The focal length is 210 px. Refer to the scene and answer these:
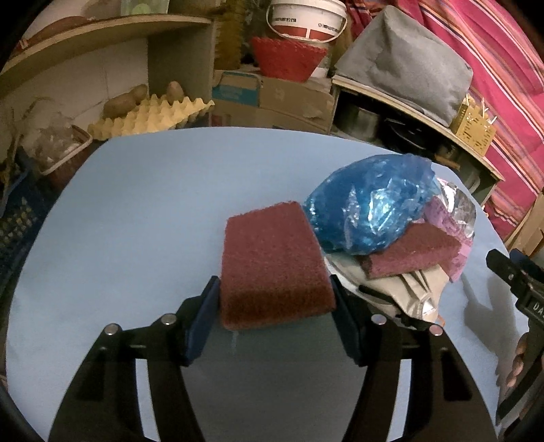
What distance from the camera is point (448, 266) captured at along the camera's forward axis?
0.15m

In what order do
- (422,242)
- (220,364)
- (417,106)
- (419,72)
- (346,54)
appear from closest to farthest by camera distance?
1. (220,364)
2. (422,242)
3. (419,72)
4. (417,106)
5. (346,54)

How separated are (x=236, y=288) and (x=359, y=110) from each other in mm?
748

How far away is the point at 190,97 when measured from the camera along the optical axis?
528 mm

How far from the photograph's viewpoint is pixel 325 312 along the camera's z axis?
9.0 centimetres

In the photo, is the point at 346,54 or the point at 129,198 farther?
the point at 346,54

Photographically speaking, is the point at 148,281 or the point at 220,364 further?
the point at 148,281

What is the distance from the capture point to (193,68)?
456 millimetres

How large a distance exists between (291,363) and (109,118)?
0.67m

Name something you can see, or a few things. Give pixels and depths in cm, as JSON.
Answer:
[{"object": "blue bag", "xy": [371, 211], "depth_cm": 10.9}]

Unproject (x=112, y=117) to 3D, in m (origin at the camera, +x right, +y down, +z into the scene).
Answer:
(-0.442, -0.295, 0.395)

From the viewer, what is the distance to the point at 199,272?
135 millimetres

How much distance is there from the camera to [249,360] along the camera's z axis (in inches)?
4.05

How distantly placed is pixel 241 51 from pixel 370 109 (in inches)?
21.27

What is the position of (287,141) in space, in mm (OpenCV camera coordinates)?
(20, -108, 262)

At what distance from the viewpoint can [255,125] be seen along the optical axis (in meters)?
0.57

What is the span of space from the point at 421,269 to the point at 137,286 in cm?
19.4

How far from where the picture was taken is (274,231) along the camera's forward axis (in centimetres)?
12.8
